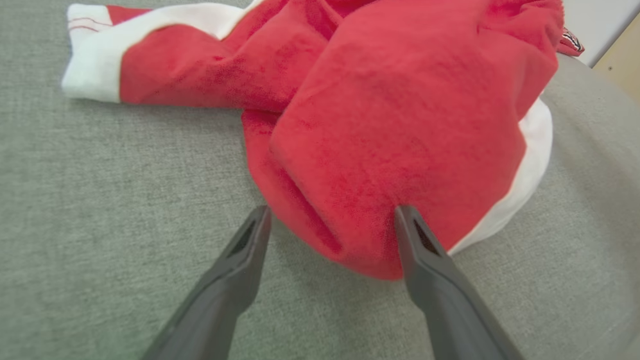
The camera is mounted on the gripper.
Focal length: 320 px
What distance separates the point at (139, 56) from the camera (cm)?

About 12.1 centimeters

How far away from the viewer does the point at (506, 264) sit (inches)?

About 5.7 inches

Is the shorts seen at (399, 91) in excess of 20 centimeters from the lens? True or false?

False

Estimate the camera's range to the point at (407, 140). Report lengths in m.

About 0.106 meters

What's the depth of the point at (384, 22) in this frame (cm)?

About 12.6 centimeters

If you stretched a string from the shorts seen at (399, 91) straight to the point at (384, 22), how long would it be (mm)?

About 38 millimeters

